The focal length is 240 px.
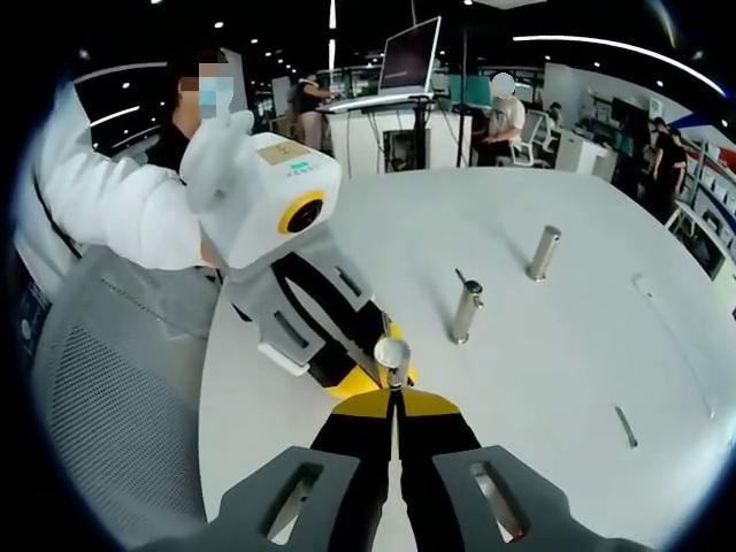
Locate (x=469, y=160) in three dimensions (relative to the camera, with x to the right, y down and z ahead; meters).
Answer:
(0.805, -1.122, 1.968)

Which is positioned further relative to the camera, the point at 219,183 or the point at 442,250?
the point at 442,250

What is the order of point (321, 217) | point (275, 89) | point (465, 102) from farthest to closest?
point (275, 89) → point (465, 102) → point (321, 217)

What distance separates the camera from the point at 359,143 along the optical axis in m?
1.734

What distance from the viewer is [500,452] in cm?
5.1

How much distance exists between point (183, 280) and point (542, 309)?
40.5cm

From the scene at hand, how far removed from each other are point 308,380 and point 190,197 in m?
0.157

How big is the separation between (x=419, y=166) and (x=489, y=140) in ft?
4.882

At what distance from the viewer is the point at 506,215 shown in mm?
353

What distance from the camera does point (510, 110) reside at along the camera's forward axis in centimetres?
143.2

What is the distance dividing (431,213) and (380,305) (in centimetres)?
19.6

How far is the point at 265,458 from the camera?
129 mm

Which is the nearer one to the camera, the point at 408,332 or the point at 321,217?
the point at 321,217

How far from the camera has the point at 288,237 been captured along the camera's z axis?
119 mm

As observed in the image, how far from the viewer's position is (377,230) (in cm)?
33.1

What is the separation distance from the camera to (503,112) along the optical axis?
1.441 meters

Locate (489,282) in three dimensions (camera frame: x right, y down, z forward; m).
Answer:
(0.115, 0.001, 0.247)

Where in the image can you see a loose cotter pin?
(623,426)
